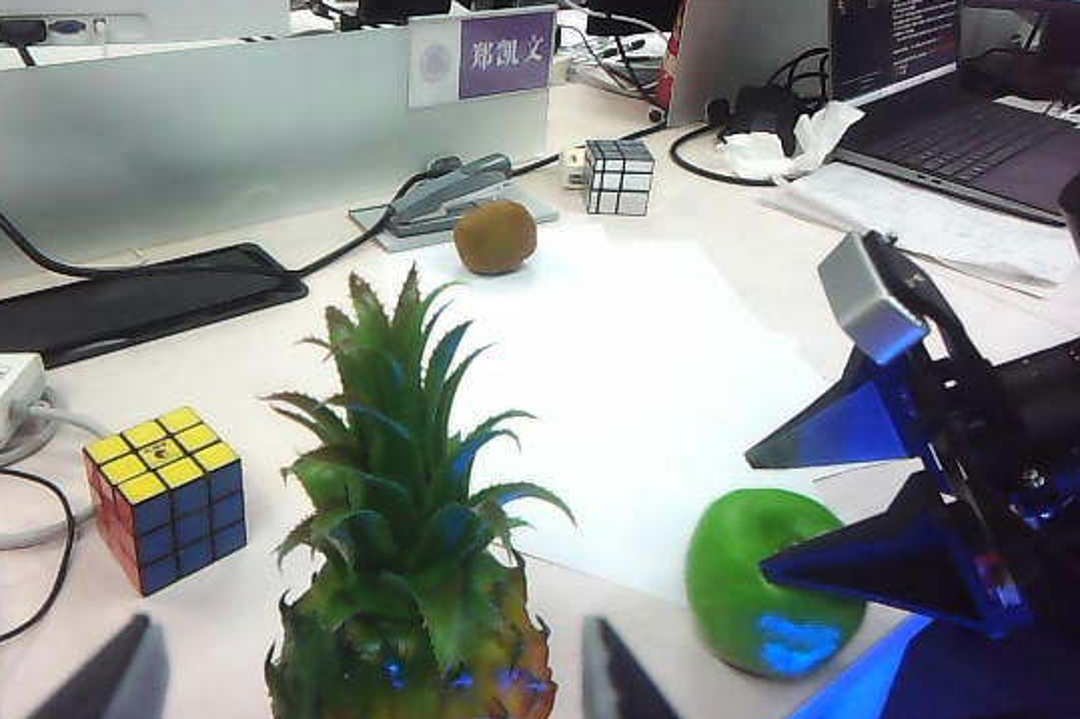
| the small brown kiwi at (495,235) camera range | 74.4 centimetres |
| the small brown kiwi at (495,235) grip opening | 6.6 centimetres |
